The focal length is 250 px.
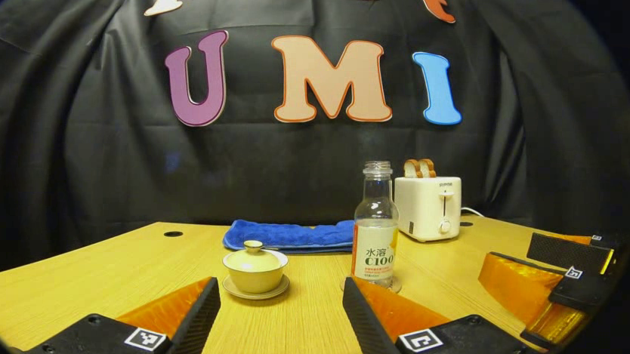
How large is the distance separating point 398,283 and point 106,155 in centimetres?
86.3

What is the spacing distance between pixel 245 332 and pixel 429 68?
891 mm

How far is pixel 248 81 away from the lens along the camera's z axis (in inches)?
24.85

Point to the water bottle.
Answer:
(375, 226)

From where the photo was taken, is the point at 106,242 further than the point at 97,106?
No

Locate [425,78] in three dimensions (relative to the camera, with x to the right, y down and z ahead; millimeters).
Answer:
(372, -363, 673)

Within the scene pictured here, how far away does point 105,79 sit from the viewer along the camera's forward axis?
1.715ft

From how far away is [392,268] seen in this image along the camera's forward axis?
0.952 feet

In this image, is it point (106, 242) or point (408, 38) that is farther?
point (408, 38)

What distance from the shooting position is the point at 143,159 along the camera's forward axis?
0.63 meters

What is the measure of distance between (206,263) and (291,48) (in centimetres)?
67.7

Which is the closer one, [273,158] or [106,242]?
[106,242]

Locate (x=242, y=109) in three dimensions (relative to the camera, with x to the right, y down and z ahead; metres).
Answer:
(-0.200, -0.218, 0.638)

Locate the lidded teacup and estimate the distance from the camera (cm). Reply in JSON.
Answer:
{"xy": [254, 269], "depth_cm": 25.9}

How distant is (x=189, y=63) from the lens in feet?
2.00

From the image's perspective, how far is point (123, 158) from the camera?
597 mm

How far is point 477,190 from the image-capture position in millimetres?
719

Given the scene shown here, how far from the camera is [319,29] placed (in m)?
0.64

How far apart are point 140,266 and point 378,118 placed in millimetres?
713
